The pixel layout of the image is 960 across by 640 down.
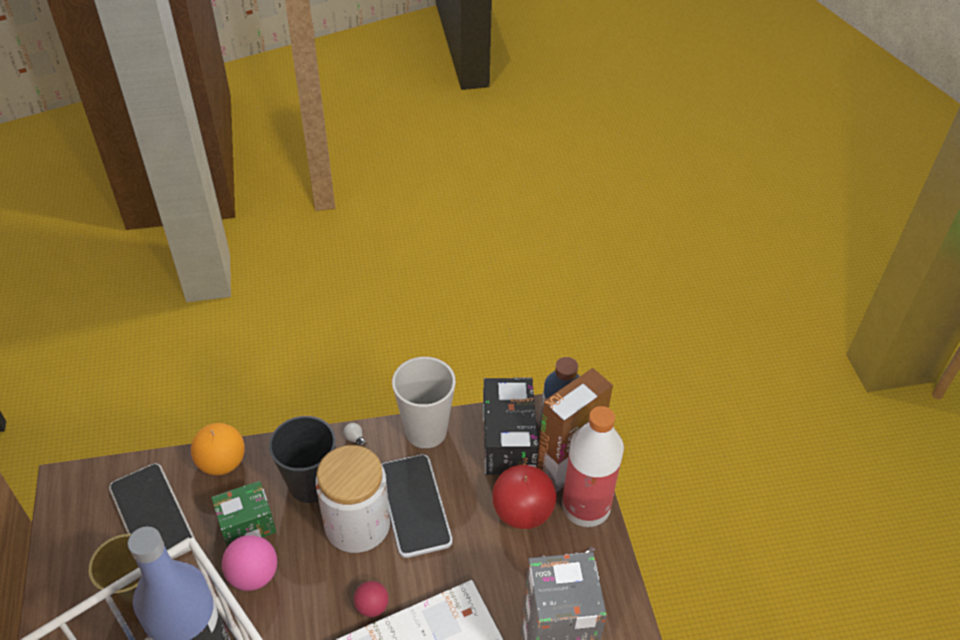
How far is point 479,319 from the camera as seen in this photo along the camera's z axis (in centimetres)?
280.7

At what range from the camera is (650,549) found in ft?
7.669

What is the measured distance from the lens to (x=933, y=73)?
3576 mm

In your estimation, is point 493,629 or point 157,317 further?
point 157,317

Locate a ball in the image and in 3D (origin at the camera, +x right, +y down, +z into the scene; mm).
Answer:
[371,599], at (-131, 337, 1198)

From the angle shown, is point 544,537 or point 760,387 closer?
point 544,537

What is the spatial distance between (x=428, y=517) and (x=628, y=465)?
1266mm

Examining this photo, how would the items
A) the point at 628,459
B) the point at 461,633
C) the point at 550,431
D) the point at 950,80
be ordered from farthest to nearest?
1. the point at 950,80
2. the point at 628,459
3. the point at 550,431
4. the point at 461,633

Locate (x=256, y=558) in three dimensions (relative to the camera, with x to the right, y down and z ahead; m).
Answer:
(-0.271, 0.290, 1.207)

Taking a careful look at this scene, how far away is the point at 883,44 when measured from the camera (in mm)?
3734

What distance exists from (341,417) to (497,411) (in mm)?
1290

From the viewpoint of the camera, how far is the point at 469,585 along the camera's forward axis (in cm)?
122.3

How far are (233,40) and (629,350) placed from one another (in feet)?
6.189

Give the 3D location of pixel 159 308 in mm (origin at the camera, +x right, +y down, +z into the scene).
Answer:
(-908, -33, 2816)

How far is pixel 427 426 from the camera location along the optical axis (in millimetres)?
1341

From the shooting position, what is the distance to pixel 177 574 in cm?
100.7

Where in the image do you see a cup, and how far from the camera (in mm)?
(424, 390), 1392 mm

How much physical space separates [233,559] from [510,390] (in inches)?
16.80

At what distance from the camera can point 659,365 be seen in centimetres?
270.7
